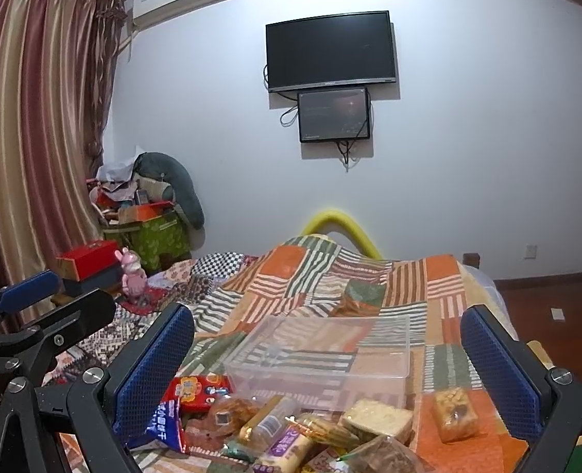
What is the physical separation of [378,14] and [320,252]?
1.37 metres

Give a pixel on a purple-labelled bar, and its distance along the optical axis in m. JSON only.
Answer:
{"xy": [283, 448], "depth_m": 0.299}

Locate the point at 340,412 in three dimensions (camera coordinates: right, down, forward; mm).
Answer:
(62, 242, 384)

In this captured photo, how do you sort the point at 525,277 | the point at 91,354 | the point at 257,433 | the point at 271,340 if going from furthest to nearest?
the point at 525,277 → the point at 91,354 → the point at 271,340 → the point at 257,433

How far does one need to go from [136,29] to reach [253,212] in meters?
1.76

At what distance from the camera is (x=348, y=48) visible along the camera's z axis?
151.0 cm

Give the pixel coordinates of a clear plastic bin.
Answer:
[319, 355]

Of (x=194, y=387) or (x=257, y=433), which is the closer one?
(x=257, y=433)

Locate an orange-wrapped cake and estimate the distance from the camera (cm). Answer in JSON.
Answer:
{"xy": [456, 414], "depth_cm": 29.7}

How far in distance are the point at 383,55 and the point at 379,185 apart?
745 mm

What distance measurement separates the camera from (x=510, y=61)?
1.31 m

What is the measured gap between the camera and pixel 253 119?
1843 millimetres

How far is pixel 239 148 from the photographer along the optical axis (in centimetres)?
191.6

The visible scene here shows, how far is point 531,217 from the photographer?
1.53m

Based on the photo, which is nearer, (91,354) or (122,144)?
(91,354)

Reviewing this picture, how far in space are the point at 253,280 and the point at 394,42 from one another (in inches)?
58.37

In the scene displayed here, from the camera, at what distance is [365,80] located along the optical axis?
1.54 m

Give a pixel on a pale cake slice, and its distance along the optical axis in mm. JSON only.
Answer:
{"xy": [376, 419], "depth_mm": 320}

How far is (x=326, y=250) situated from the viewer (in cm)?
112.7

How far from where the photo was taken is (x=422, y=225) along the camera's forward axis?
1746mm

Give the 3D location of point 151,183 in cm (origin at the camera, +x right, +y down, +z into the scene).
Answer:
(-92.4, -33.6, 192.7)
